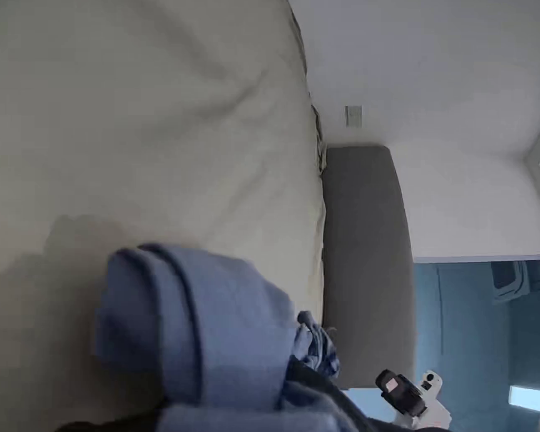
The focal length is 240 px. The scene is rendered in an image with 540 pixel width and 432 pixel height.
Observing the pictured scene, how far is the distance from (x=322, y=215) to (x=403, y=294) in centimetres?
58.4

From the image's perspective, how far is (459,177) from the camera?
132.8cm

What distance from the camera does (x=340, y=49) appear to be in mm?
1021

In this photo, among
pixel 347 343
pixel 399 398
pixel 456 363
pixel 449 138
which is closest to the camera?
pixel 399 398

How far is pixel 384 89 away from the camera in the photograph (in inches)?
46.33

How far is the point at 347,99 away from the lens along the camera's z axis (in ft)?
4.23

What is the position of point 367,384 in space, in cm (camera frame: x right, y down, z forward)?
(46.2, 75.7, 84.2)

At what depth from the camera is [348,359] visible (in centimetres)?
93.0

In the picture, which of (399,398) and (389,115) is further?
(389,115)

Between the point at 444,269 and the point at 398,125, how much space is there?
5.15 m

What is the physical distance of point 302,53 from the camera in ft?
3.32

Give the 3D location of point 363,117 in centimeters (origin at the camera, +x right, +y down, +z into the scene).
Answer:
(59.8, -65.0, 138.5)

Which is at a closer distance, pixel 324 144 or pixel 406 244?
pixel 406 244

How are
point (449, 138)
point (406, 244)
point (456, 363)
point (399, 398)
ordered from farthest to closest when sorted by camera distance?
point (456, 363), point (449, 138), point (406, 244), point (399, 398)

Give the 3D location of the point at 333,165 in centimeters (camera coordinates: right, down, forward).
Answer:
(42.4, -34.2, 154.2)

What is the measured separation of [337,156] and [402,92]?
24.52 inches

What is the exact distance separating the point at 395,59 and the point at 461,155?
93.4cm

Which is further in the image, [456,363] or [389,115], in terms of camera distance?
[456,363]

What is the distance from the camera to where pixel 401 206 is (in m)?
1.27

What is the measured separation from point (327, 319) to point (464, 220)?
1084 mm

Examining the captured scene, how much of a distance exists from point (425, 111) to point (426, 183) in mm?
480

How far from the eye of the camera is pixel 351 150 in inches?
62.03

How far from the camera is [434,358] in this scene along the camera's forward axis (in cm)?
375.9
